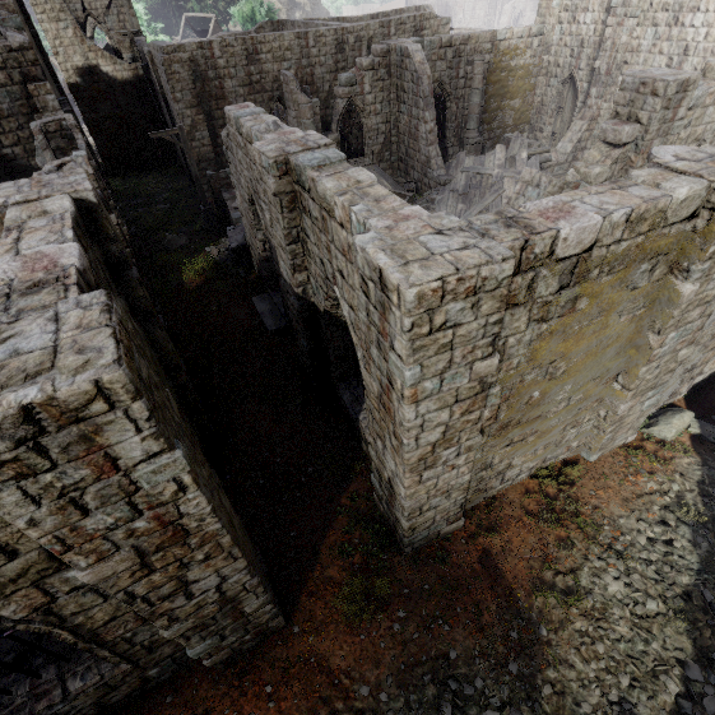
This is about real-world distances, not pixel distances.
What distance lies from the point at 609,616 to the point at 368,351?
20.3 feet

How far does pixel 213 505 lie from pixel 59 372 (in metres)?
2.17

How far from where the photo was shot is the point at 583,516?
8.04 metres

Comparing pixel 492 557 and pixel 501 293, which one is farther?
pixel 492 557

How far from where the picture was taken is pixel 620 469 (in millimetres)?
8745

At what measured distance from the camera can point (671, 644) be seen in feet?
20.7

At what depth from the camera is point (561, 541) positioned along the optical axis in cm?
775

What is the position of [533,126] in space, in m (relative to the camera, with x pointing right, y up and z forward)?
(11.19, 14.56, 26.36)

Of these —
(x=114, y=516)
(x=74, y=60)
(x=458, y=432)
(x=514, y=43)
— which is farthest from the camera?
(x=74, y=60)

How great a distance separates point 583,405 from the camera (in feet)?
25.3

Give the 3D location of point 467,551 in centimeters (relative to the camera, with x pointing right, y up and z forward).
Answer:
(215, -380, 780)

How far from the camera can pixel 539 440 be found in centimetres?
783

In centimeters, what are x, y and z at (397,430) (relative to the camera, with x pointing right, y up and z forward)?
(56, -102, 564)

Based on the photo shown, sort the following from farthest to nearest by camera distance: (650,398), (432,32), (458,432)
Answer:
(432,32), (650,398), (458,432)

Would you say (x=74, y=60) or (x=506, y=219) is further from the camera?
(x=74, y=60)

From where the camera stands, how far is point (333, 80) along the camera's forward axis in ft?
78.3

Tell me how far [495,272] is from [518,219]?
1121 millimetres

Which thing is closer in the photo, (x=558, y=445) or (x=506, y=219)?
(x=506, y=219)

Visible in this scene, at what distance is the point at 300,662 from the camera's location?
6672 millimetres

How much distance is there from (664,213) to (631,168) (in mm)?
8040

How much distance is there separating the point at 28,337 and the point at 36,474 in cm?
108

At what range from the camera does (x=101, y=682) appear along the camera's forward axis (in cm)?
569

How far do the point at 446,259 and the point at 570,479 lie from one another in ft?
22.5
